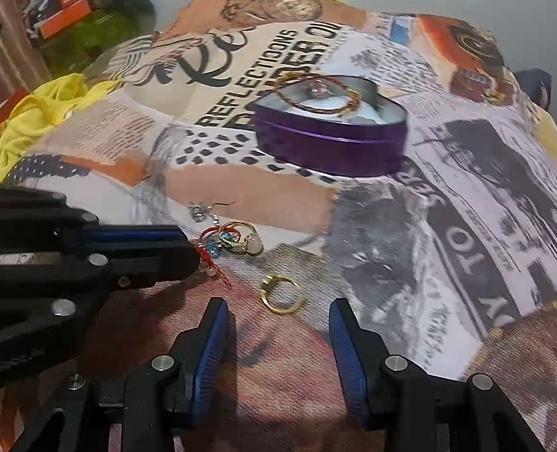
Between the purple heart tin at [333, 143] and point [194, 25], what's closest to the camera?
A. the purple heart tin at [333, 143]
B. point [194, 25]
A

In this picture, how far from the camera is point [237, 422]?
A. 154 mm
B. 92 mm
B

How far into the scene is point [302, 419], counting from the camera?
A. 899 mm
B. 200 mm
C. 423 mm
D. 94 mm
D

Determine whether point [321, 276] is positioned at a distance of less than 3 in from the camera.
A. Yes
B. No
B

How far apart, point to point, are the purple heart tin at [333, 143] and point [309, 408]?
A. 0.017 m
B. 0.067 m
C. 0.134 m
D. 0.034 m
C

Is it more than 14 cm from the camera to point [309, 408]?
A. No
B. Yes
A

